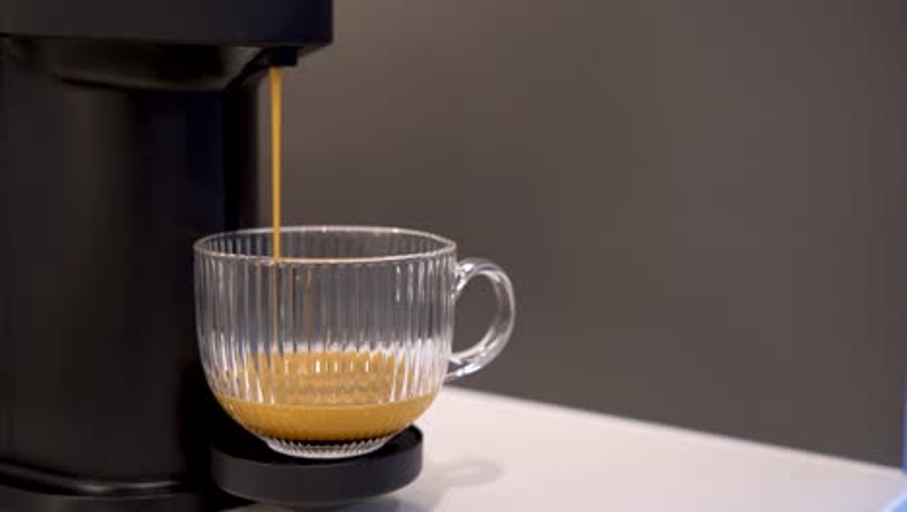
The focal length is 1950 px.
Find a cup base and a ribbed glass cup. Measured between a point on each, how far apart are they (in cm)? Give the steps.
Cup base: at (324, 448), depth ≈ 70.2 cm
Ribbed glass cup: at (334, 332), depth ≈ 68.9 cm
Gap in the image plane ≈ 4.3 cm
Depth gap = 70.2 - 68.9 = 1.3 cm
Distance = sqrt(gap in the image plane^2 + depth gap^2) = sqrt(4.3^2 + 1.3^2) = 4.5 cm
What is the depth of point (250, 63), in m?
0.71
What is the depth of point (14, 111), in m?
0.72
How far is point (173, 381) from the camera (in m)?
0.73
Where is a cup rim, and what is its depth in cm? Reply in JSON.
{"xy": [373, 229], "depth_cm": 75.5}
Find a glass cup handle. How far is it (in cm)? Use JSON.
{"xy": [497, 326], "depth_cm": 74.3}
